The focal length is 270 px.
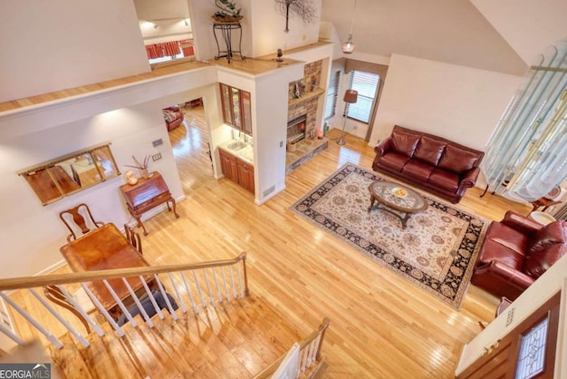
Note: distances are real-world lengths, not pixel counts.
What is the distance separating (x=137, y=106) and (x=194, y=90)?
3.45 ft

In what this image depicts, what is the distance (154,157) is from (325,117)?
5261mm

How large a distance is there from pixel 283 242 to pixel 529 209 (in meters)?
5.40

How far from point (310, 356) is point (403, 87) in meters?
6.39

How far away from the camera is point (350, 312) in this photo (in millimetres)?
3810

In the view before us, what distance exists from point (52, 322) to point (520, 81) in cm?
859

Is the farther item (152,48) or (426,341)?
(152,48)

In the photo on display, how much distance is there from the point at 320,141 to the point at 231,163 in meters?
2.76

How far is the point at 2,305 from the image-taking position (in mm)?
3460

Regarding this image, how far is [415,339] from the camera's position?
11.6ft

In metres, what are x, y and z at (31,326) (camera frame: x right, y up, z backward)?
(-3.04, -1.65, -3.19)

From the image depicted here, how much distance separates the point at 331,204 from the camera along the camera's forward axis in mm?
5665

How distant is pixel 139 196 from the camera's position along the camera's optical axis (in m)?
4.58

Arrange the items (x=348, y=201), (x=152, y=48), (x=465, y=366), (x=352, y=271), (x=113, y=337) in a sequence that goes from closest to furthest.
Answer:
(x=113, y=337)
(x=465, y=366)
(x=352, y=271)
(x=348, y=201)
(x=152, y=48)

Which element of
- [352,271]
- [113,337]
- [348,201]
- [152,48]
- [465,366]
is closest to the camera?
[113,337]

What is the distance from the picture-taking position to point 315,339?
262 centimetres

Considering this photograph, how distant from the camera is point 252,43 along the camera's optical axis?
15.4 ft

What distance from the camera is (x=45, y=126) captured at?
3.15 m

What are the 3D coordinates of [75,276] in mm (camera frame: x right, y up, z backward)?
(-1198, -498, -1524)

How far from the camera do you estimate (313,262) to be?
4.49 m

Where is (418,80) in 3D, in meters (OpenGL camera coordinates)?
(3.23, 2.61, -6.34)

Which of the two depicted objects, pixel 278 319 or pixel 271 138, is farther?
pixel 271 138

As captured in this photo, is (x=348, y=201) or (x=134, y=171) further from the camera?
(x=348, y=201)
